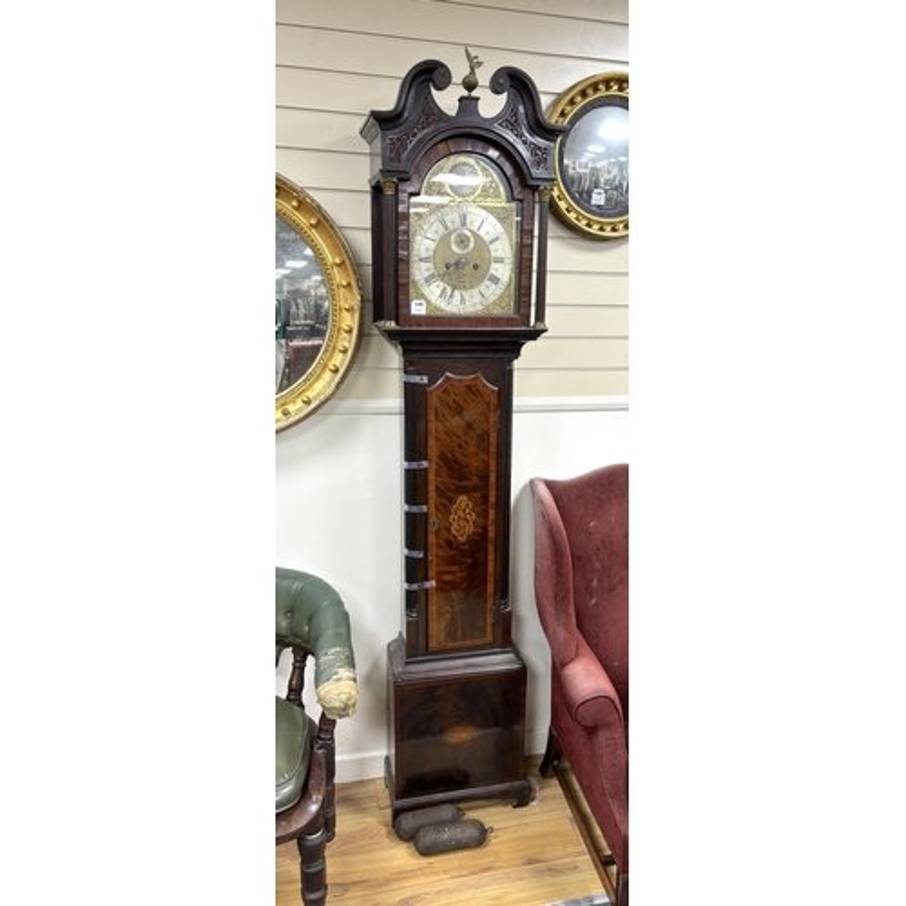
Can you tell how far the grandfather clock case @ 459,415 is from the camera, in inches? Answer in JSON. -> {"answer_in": 124.0}
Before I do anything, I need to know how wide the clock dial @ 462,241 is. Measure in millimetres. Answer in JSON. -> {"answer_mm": 292}
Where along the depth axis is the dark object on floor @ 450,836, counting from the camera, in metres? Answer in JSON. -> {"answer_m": 3.128}
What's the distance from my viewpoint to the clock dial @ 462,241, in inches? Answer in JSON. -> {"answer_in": 120.6}
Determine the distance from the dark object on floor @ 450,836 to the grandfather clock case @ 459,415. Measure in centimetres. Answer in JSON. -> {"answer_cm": 117.4}
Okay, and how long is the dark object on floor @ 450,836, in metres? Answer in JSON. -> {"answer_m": 0.210}
